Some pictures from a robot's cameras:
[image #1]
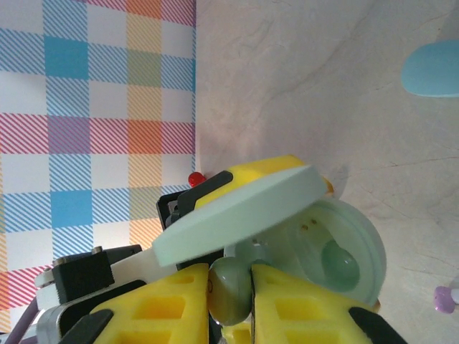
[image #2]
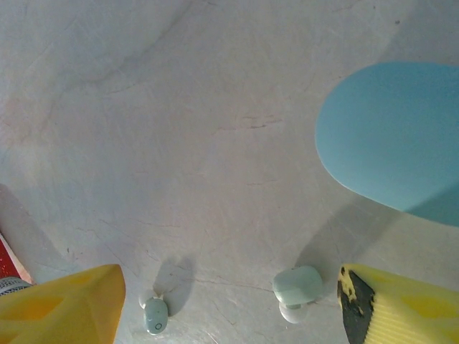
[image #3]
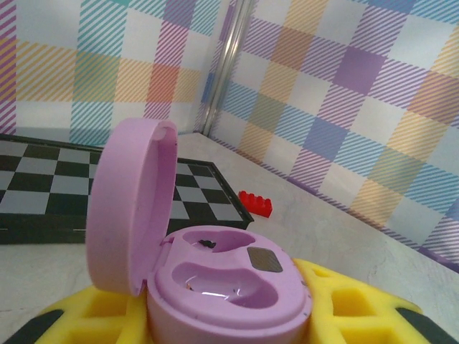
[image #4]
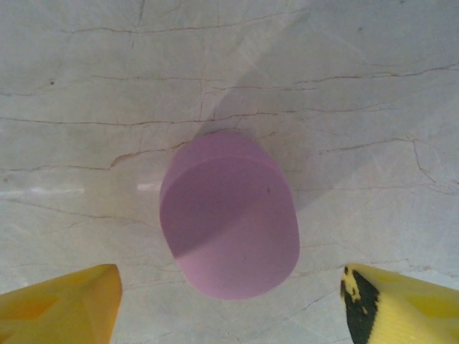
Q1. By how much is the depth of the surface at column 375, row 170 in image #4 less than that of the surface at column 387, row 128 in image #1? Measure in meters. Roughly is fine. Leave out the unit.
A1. 0.17

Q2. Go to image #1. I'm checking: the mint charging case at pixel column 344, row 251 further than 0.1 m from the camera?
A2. No

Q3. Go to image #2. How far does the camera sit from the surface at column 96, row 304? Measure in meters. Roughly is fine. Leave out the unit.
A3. 0.08

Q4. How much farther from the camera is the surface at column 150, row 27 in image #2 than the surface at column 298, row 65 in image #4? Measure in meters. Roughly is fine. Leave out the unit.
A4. 0.08

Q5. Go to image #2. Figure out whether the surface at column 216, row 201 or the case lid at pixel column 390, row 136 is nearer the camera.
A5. case lid at pixel column 390, row 136

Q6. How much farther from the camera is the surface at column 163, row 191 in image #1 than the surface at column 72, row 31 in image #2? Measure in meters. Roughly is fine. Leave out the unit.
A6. 0.55

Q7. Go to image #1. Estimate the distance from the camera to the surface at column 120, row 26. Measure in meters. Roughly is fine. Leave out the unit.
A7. 0.69

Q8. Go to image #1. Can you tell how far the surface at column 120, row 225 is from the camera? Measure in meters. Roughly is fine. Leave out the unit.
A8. 0.73

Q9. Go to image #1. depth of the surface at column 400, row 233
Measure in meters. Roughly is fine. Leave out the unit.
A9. 0.27

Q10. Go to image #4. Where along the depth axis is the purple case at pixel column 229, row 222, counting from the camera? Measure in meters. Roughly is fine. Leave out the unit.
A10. 0.08

